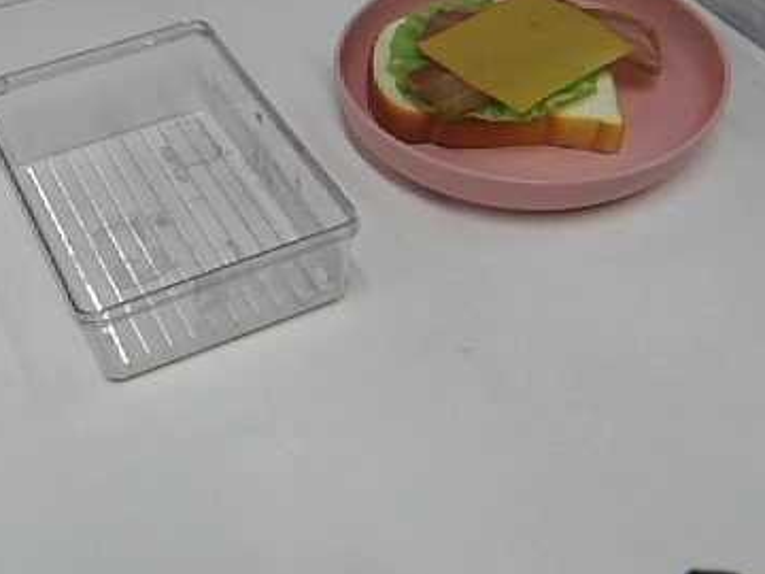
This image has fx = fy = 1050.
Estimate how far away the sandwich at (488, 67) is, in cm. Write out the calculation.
Physical span: about 13.0 cm
Edge pixels: (371, 63), (613, 73)
Span in the image = sqrt((613 - 371)^2 + (73 - 63)^2) = 242 px
Depth = focal length * physical span / span in the image = 1050 * 13.0 / 242 = 56.4 cm
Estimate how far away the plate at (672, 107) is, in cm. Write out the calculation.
Physical span: about 20.5 cm
Edge pixels: (338, 83), (729, 83)
Span in the image = 729 - 338 = 391 px
Depth = focal length * physical span / span in the image = 1050 * 20.5 / 391 = 55.1 cm
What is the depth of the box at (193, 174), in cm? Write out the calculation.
Physical span: about 13.6 cm
Edge pixels: (44, 246), (287, 129)
Span in the image = sqrt((287 - 44)^2 + (246 - 129)^2) = 270 px
Depth = focal length * physical span / span in the image = 1050 * 13.6 / 270 = 52.9 cm
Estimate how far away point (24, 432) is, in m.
0.46
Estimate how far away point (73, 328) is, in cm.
49.6
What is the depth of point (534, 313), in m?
0.49
